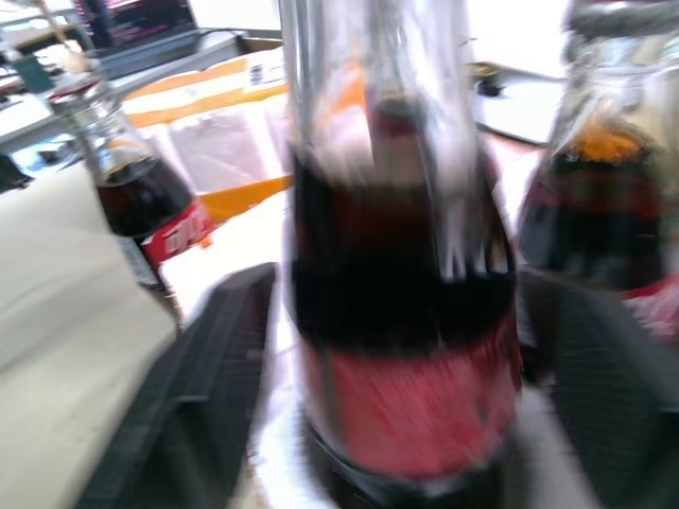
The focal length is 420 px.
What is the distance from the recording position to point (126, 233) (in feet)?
0.787

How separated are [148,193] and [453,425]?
213mm

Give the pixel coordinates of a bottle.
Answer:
[403,319]

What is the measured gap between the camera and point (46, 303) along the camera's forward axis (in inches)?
14.68

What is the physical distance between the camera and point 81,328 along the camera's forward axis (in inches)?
13.08

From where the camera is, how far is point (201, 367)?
0.209ft

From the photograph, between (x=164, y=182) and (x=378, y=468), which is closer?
(x=378, y=468)

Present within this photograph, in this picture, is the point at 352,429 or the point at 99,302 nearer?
the point at 352,429

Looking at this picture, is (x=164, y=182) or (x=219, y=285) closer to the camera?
(x=219, y=285)

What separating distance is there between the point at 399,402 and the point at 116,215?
21.6 centimetres

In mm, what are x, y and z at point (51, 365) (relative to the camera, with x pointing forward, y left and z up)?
(310, 210, -84)

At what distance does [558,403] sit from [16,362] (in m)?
0.386

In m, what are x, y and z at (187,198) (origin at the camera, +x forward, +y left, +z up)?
(0.253, 0.088, 0.033)

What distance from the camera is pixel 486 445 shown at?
8.1cm

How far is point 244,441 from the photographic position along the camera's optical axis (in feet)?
0.230

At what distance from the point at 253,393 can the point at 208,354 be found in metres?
0.013

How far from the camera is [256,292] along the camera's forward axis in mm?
82

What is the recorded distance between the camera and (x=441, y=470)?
0.258 ft
